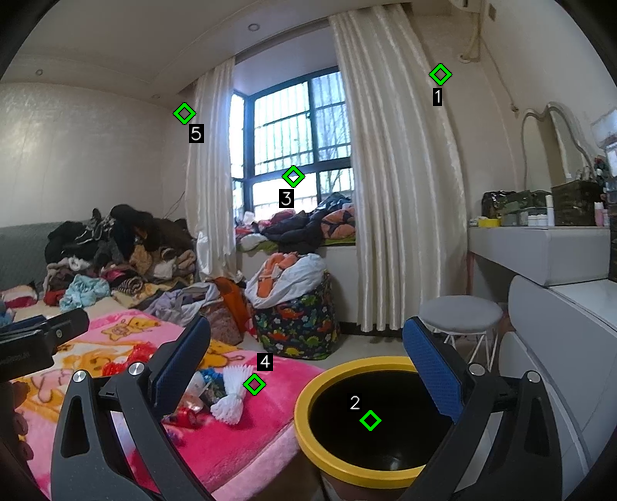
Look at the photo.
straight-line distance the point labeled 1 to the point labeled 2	1.95 m
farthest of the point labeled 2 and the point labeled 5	the point labeled 5
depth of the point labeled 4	0.38 m
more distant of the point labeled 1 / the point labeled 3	the point labeled 3
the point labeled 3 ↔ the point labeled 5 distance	1.64 m
